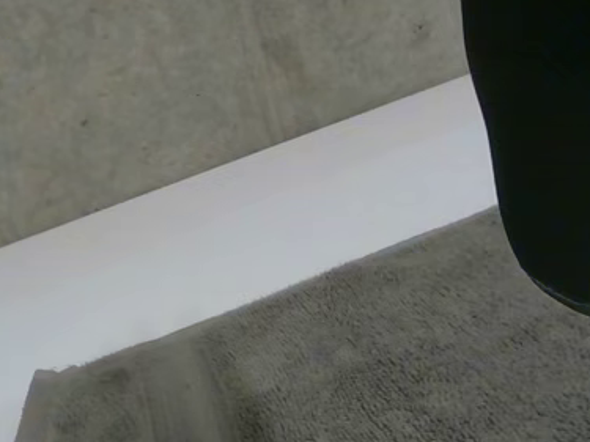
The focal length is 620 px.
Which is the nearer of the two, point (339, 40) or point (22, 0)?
point (22, 0)

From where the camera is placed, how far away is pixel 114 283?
0.51 meters

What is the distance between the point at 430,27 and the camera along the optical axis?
2.521ft

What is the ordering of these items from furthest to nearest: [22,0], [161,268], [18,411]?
[22,0] > [161,268] > [18,411]

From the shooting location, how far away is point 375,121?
0.72 metres

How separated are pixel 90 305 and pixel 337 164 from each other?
0.937 feet

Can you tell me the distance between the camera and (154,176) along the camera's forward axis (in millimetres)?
699

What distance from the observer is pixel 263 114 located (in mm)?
725

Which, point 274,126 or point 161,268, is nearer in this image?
point 161,268

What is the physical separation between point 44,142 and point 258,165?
236 mm

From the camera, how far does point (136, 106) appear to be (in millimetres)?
669

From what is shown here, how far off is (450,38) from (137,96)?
0.40 meters

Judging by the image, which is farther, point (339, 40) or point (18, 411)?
point (339, 40)

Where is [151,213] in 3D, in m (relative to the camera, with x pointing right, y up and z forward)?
(-0.152, 0.009, 0.644)

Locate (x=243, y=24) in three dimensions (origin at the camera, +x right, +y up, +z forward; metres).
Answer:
(-0.059, 0.224, 0.684)

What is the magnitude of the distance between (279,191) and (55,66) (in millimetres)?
273

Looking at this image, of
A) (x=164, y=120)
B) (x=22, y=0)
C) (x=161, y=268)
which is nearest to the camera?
(x=161, y=268)

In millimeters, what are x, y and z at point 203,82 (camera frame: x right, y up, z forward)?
(-104, 158, 688)

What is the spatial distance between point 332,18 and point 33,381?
51.9 cm

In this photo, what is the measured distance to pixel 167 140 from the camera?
693 mm

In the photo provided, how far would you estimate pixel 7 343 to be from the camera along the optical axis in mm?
459

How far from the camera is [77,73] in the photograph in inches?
25.05

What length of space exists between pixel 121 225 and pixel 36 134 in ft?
0.46
